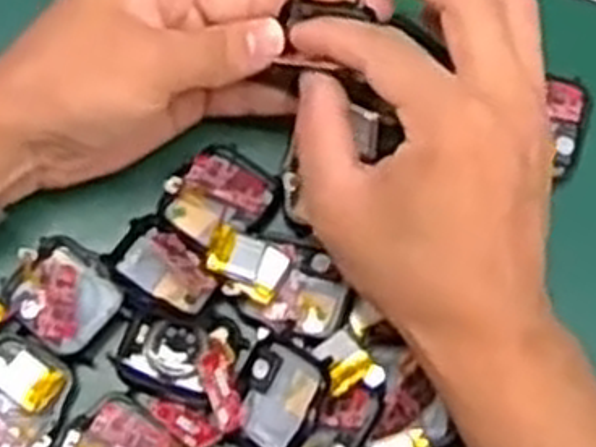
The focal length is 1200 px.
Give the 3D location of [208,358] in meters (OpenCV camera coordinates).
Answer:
(-0.034, 0.050, 0.446)

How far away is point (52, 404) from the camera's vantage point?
44.3cm

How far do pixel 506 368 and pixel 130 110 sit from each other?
0.156m

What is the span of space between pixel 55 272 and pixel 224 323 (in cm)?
6.8

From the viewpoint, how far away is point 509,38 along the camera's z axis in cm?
39.7

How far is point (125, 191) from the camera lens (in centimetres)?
46.9

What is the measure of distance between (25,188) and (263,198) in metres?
0.093

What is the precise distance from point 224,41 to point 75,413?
5.89 inches

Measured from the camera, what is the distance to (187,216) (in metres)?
0.465

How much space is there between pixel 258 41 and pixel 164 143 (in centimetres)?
6.4

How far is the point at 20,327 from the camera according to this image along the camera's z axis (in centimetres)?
45.2

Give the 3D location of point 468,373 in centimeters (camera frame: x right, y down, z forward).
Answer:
(5.6, 4.9, 39.9)

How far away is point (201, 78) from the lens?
0.429m

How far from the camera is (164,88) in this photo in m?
0.421

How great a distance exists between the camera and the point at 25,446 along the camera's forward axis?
43.7cm

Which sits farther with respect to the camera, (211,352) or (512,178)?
(211,352)

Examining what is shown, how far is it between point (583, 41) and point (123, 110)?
196mm

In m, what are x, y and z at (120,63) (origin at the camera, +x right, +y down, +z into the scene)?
(-0.062, -0.056, 0.415)

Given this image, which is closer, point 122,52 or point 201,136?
point 122,52

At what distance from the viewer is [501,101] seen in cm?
38.7
